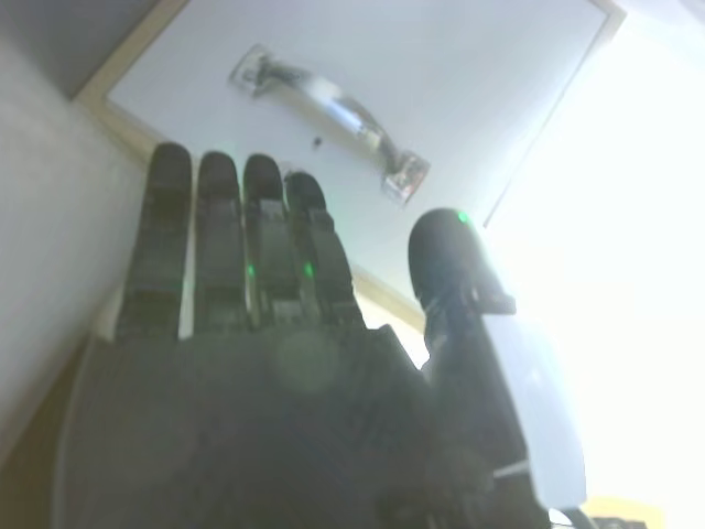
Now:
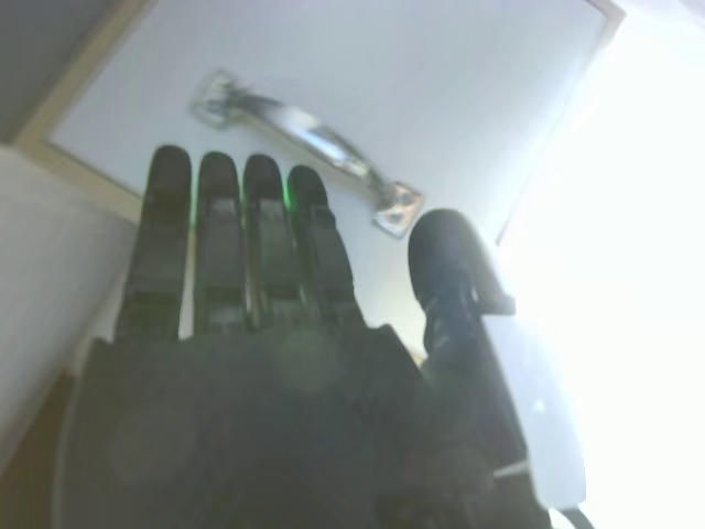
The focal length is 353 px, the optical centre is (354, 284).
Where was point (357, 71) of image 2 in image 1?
[376, 54]
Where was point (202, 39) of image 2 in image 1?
[242, 18]
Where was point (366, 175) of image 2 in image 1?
[378, 143]
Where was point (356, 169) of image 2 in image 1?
[369, 137]
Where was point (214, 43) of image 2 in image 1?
[252, 23]
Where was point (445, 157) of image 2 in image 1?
[450, 133]
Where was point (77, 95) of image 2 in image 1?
[132, 60]
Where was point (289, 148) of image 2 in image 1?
[313, 114]
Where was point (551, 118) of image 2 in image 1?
[549, 106]
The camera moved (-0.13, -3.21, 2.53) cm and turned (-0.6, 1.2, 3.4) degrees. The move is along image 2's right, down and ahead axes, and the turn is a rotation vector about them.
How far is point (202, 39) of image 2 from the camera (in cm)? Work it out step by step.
Same point in image 1: (242, 18)
Lens distortion: too large to triangulate
Estimated depth ≈ 19.6 cm
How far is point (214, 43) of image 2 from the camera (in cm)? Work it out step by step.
Same point in image 1: (252, 23)
Lens distortion: too large to triangulate
Estimated depth ≈ 19.7 cm
